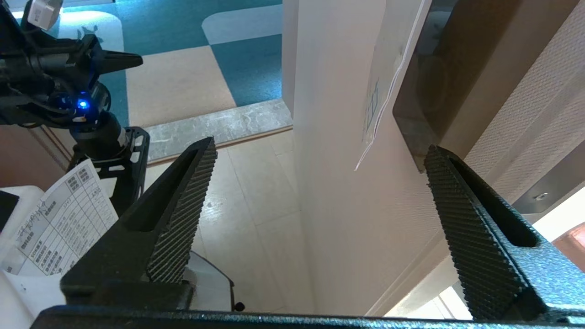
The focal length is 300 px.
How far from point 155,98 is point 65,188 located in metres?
1.398

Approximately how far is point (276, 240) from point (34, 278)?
85.3 cm

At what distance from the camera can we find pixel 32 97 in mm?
473

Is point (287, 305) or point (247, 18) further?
point (247, 18)

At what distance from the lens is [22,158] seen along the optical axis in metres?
0.983

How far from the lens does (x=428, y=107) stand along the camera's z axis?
0.647 feet

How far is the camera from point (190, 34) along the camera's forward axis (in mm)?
2080

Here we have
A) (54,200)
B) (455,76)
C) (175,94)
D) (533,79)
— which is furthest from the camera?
(175,94)

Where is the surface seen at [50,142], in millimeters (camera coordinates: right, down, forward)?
(-844, -80, 1023)

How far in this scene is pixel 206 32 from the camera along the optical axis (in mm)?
2102

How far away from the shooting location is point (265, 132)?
4.690 ft

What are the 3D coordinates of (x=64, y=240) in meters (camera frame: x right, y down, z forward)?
(-0.272, 0.090, 0.350)

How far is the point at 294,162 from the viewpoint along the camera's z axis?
1321mm

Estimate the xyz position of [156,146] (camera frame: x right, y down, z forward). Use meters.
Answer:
(-0.632, -0.085, 1.363)

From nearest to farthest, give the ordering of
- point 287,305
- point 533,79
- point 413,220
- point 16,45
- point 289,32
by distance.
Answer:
point 533,79 < point 413,220 < point 16,45 < point 287,305 < point 289,32

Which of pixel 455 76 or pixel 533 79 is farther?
pixel 455 76

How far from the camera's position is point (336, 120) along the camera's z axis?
1.759 feet

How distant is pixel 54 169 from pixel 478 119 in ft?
4.300

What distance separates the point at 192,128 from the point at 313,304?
970 millimetres

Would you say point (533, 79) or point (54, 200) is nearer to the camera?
point (533, 79)

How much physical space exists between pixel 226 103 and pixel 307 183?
846 mm

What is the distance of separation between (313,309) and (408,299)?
2.229ft

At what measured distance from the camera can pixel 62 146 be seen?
3.517 feet
